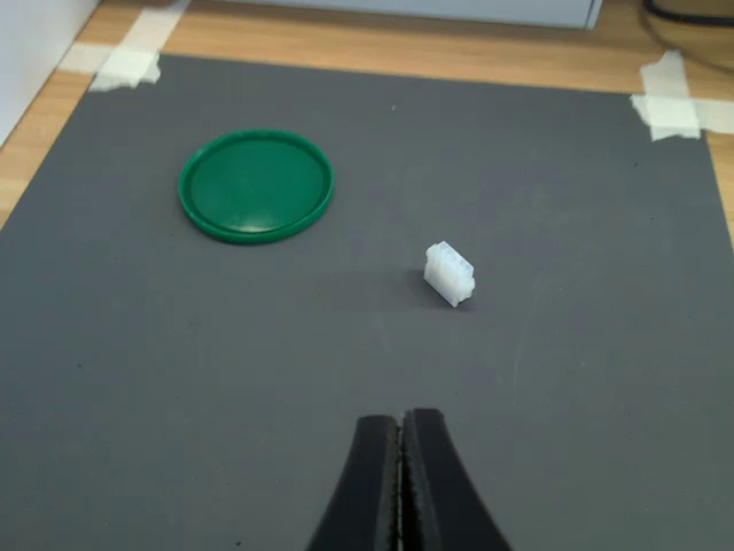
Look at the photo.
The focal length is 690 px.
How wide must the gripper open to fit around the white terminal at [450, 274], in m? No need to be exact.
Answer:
0.03 meters
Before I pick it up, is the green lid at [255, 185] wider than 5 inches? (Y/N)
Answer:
N
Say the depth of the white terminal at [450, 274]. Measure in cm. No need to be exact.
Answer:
35 centimeters
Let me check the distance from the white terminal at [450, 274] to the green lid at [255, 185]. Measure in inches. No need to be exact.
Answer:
5 inches
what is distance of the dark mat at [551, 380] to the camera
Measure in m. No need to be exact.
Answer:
0.33 meters
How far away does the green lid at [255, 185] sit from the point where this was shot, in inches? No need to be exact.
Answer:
16 inches
